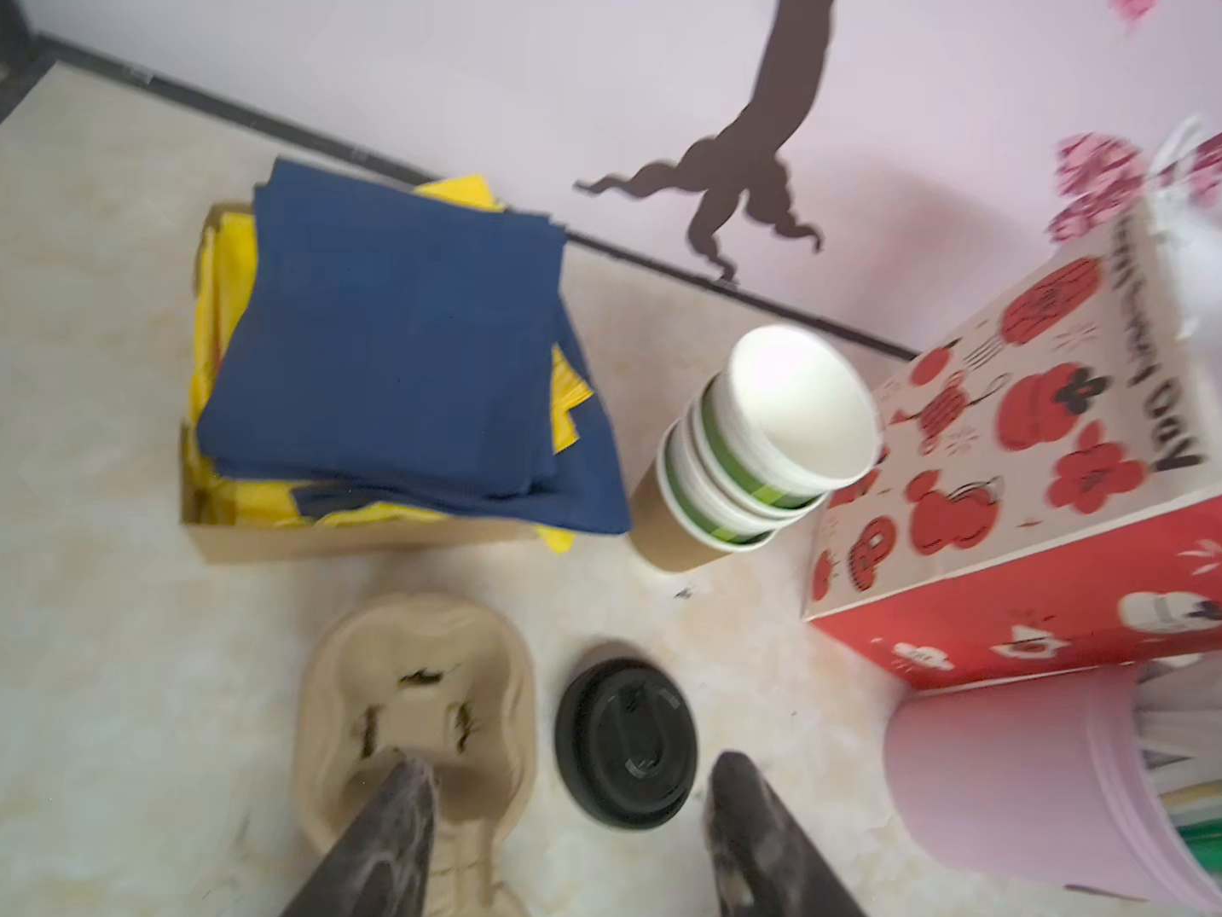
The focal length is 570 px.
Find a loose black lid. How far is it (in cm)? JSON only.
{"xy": [626, 741], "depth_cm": 33.0}
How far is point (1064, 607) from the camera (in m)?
0.30
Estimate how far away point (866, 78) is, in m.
0.45
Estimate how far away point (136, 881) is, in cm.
26.4
